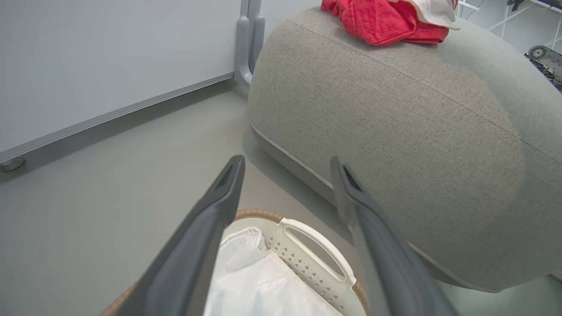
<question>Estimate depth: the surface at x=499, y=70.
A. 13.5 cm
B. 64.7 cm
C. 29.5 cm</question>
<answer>C. 29.5 cm</answer>
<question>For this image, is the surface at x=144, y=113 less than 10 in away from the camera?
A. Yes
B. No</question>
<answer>B. No</answer>
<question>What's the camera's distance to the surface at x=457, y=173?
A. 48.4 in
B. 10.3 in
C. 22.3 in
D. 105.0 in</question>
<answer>B. 10.3 in</answer>
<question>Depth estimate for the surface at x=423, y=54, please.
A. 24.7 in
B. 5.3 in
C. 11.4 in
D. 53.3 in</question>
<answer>C. 11.4 in</answer>
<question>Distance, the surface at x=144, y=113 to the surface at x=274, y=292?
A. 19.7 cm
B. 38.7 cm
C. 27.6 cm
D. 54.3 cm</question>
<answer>D. 54.3 cm</answer>
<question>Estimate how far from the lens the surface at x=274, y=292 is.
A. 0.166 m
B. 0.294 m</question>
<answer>B. 0.294 m</answer>
